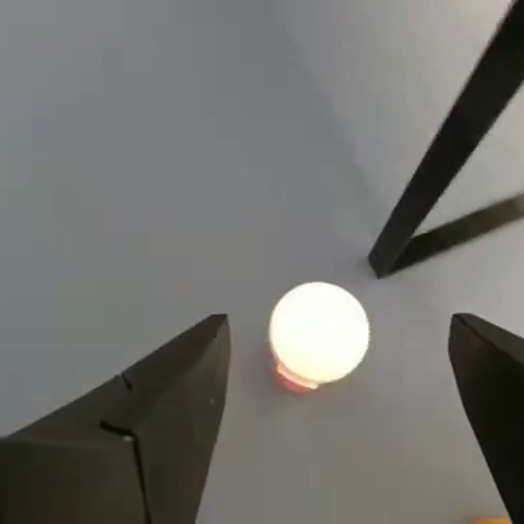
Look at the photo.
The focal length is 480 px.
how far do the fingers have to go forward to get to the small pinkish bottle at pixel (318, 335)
6 mm.
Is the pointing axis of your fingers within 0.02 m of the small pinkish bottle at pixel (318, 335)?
Yep.
